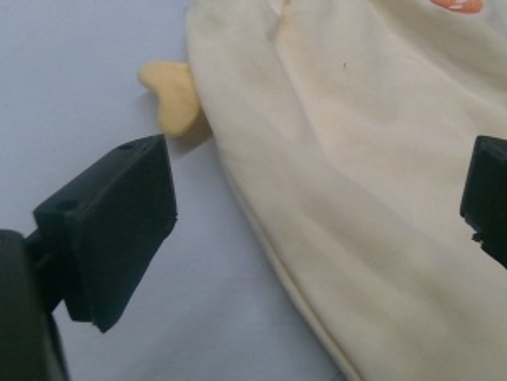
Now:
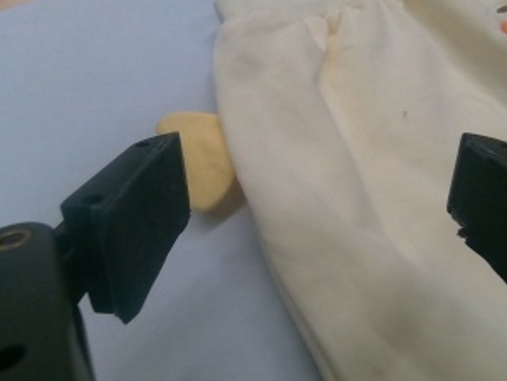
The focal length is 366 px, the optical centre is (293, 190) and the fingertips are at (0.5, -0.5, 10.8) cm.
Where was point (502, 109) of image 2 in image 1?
[431, 66]
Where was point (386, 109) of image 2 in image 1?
[330, 62]
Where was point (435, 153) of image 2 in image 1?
[369, 96]
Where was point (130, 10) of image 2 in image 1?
out of view
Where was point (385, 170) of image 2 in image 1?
[327, 109]
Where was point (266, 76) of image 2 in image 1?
[228, 31]
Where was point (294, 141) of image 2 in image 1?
[251, 84]
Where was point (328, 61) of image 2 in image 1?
[283, 25]
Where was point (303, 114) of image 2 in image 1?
[258, 63]
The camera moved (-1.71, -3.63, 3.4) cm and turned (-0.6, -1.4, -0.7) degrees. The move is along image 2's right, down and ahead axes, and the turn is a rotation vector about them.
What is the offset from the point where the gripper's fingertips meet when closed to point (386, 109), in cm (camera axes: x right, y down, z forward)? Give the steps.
Same point in image 1: (330, 62)
Lens distortion: small
Without the rotation = (330, 62) rotated by (0.6, 1.4, 0.7) degrees = (341, 58)
Disparity in y = 58 - 109 = -51 px
Pixels from centre = 58 - 190 = -132 px
Depth = (focal length · move down - pixels from centre · move ahead) / disparity = (366 · (-3.63) - (-132) · 3.4) / (-51) = (-1328.58 - (-448.8)) / (-51) = -879.78 / (-51) = 17.3 cm
Right of the camera = (x - centre x) · depth / focal length = (386 - 293) · 17.3 / 366 = 4.4 cm
Down from the camera = (y - centre y) · depth / focal length = (109 - 190) · 17.3 / 366 = -3.8 cm
From the fingertips = (right, down, depth) - fingertips = (4.4, -3.8, 17.3) - (0.5, -0.5, 10.8) = (3.9, -3.3, 6.5) cm
Between the fingers? no
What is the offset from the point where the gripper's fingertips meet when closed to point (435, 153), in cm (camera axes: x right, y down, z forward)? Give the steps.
Same point in image 1: (369, 96)
Lens distortion: small
Without the rotation = (369, 96) rotated by (0.6, 1.4, 0.7) degrees = (380, 92)
Disparity in y = 92 - 153 = -61 px
Pixels from centre = 92 - 190 = -98 px
Depth = (focal length · move down - pixels from centre · move ahead) / disparity = (366 · (-3.63) - (-98) · 3.4) / (-61) = (-1328.58 - (-333.2)) / (-61) = -995.38 / (-61) = 16.3 cm
Right of the camera = (x - centre x) · depth / focal length = (435 - 293) · 16.3 / 366 = 6.3 cm
Down from the camera = (y - centre y) · depth / focal length = (153 - 190) · 16.3 / 366 = -1.6 cm
From the fingertips = (right, down, depth) - fingertips = (6.3, -1.6, 16.3) - (0.5, -0.5, 10.8) = (5.8, -1.1, 5.5) cm
Between the fingers? no
